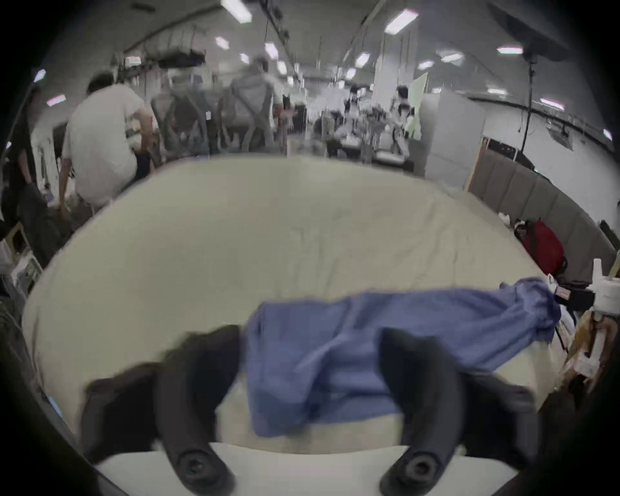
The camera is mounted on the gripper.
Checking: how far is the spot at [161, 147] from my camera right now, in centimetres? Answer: 107.7 cm.
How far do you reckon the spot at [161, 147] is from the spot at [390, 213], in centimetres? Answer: 179.3 cm.
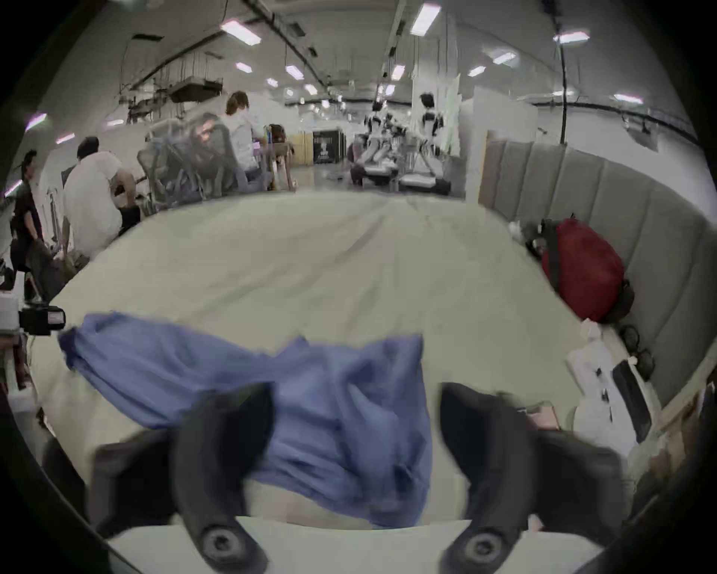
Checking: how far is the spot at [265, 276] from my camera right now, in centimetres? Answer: 36.6 cm.
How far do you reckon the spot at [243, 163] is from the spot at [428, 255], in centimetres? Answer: 159.9 cm.
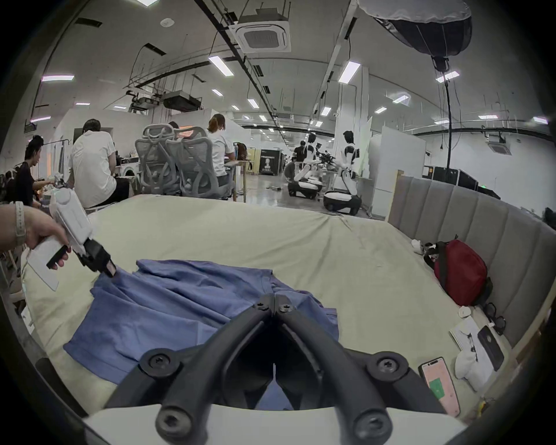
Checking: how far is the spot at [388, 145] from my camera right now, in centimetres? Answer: 236.0 cm.
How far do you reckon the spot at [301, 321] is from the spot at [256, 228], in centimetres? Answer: 62.5 cm.
